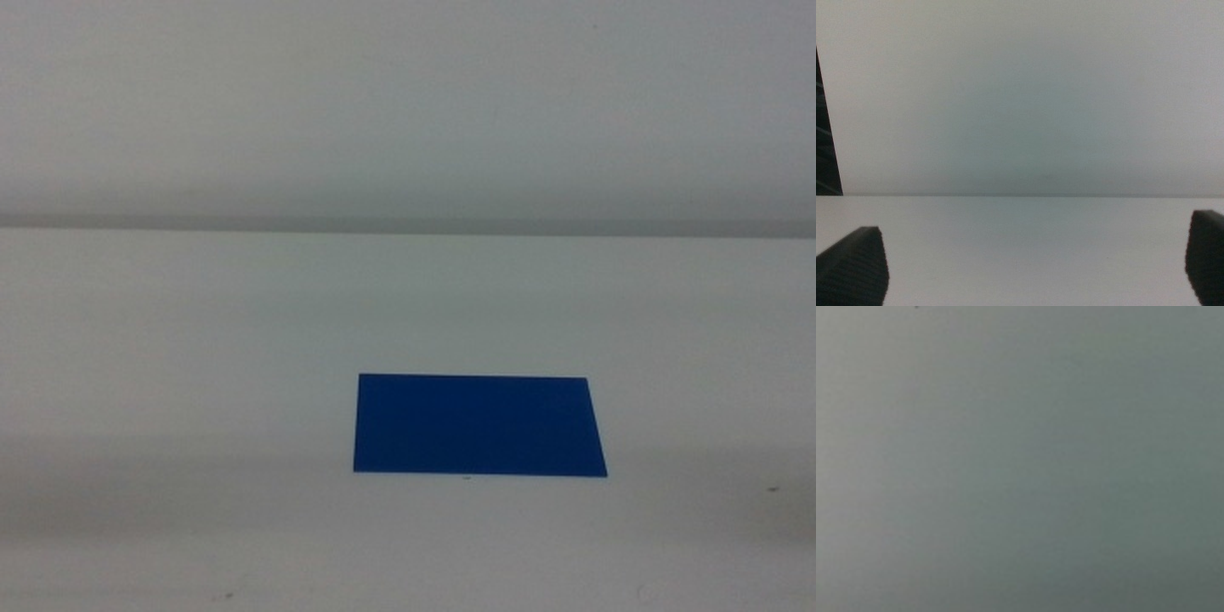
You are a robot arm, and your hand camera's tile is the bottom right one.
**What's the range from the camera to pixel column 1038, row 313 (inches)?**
about 24.0in

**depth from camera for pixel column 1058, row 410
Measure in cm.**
about 63.1cm

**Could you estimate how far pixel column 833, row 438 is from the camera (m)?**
about 0.657m

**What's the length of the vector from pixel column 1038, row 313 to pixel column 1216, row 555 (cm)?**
about 20.6cm

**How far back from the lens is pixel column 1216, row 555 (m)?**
about 0.654m

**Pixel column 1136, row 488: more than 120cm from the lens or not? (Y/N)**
N

